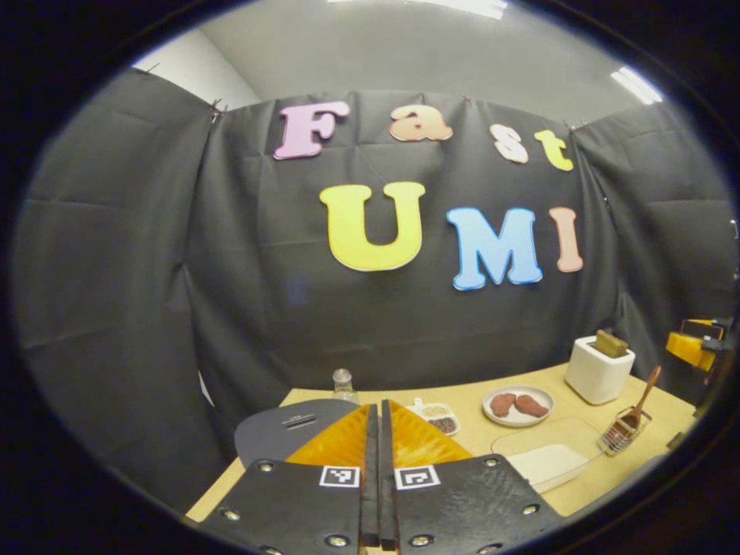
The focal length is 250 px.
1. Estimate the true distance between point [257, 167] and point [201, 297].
~23.8 inches
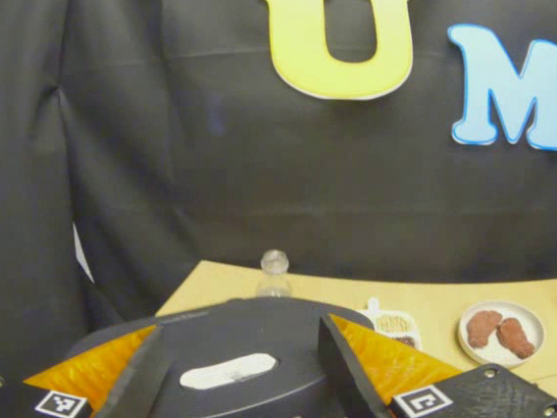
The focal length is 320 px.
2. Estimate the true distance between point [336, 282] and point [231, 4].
~32.1 inches
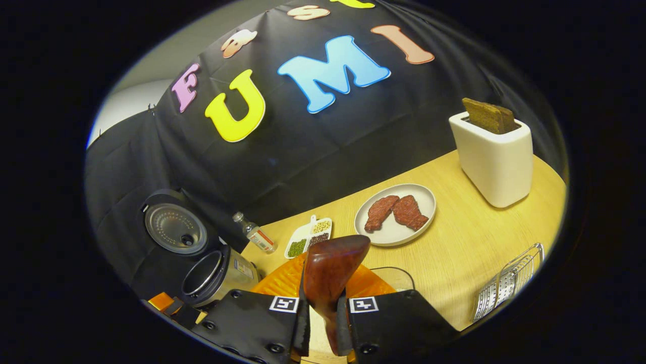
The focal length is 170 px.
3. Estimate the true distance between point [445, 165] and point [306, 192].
~21.5 inches
